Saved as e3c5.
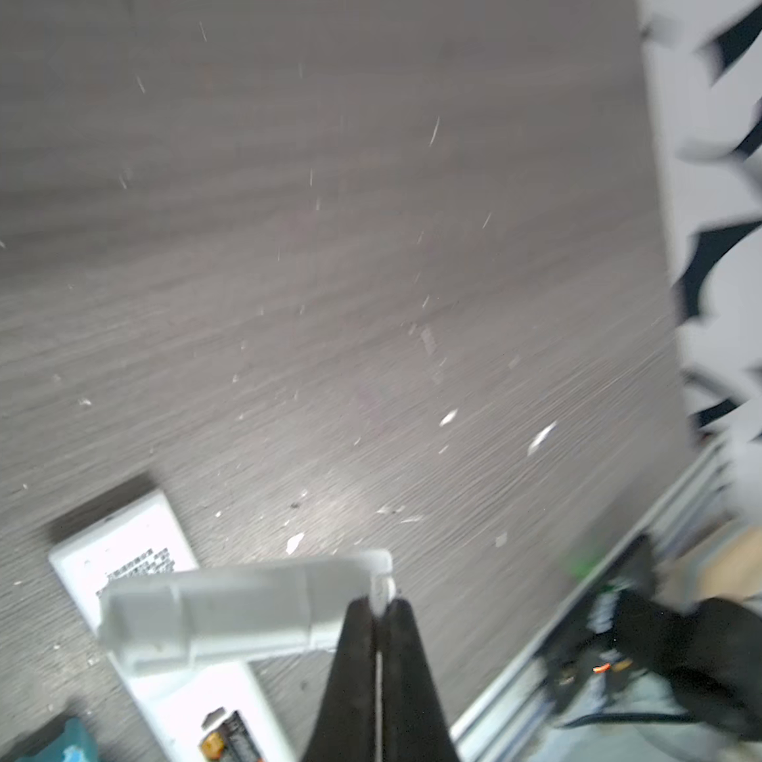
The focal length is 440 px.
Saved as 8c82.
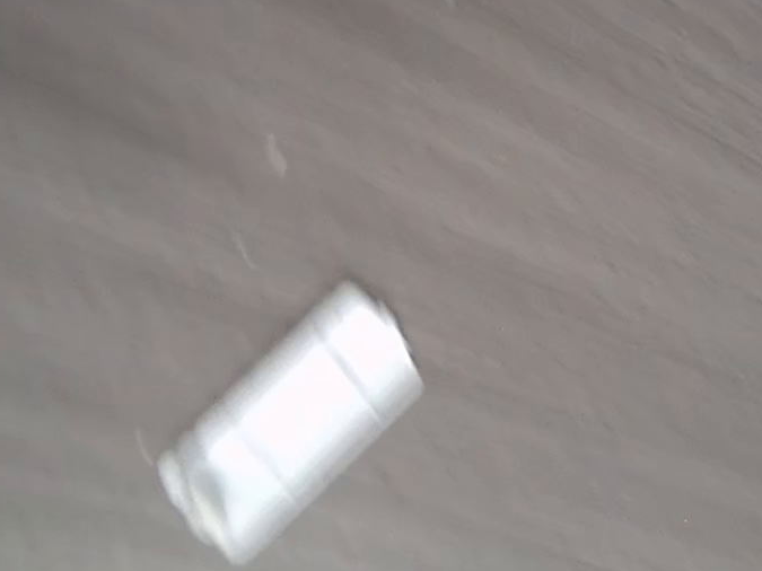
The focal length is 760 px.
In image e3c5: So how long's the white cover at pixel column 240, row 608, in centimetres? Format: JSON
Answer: {"estimate_cm": 6.3}
